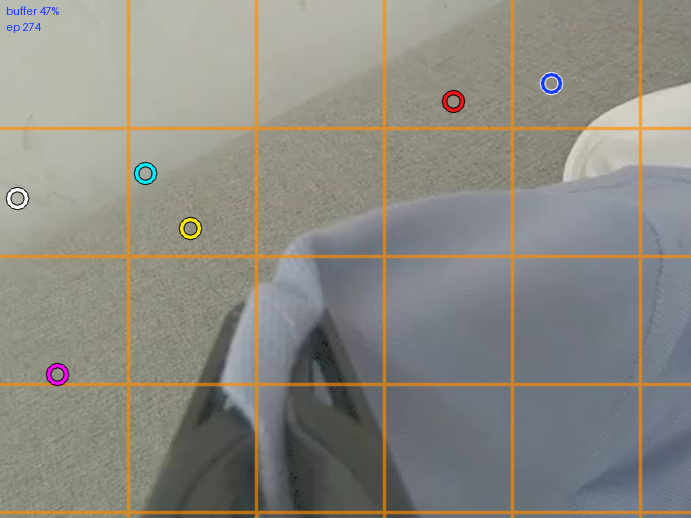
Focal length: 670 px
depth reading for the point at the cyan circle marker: 542 millimeters
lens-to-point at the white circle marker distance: 506 millimeters
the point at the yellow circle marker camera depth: 341 millimeters
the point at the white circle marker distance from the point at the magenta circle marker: 266 millimeters
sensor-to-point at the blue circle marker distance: 354 millimeters
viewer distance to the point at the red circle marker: 362 millimeters
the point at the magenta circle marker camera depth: 295 millimeters
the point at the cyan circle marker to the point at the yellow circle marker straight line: 225 millimeters
